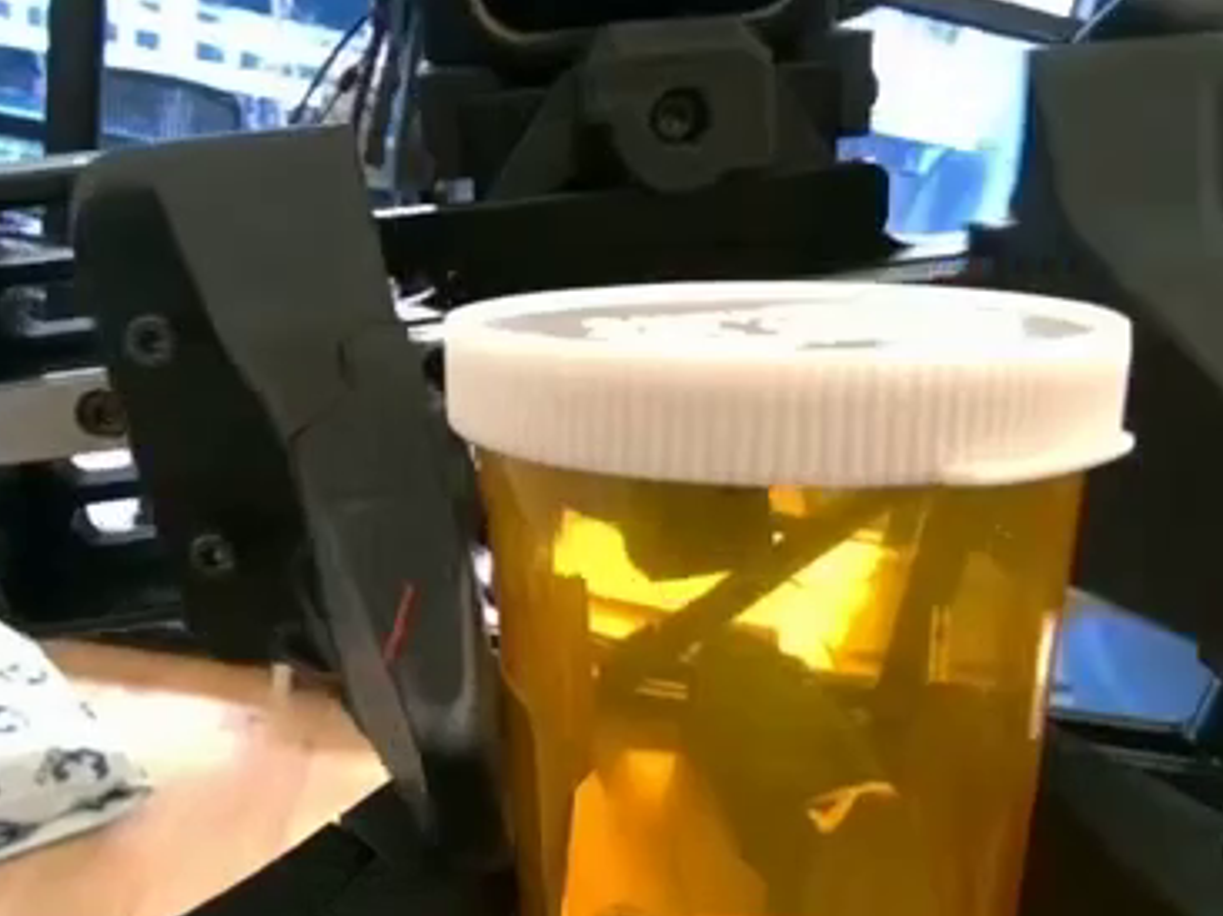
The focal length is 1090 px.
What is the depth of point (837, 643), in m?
0.072
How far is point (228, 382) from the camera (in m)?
0.117
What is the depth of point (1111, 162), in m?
0.112
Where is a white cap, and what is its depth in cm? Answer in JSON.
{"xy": [820, 386], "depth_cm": 6.4}
